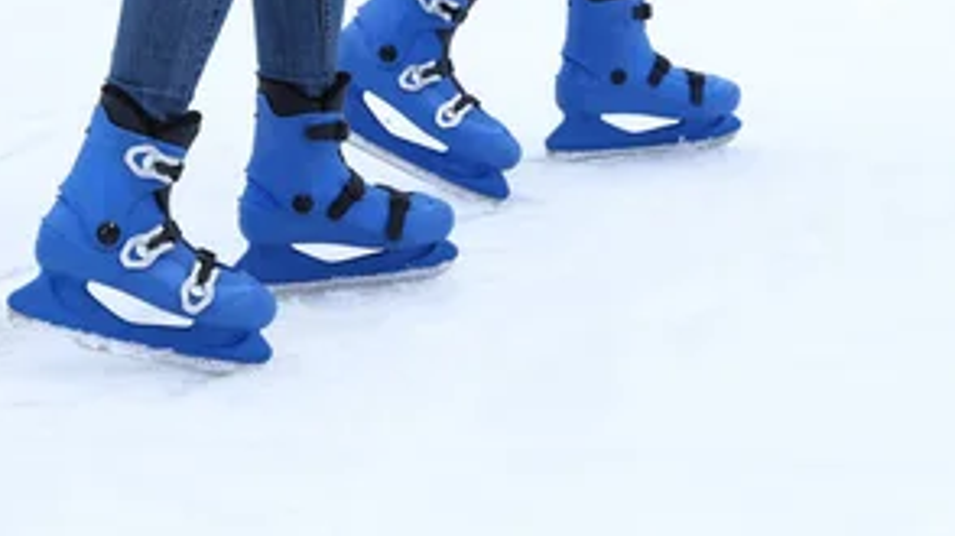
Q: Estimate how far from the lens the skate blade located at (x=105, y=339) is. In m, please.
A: 3.33 m
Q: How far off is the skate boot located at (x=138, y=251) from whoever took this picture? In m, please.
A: 3.32 m
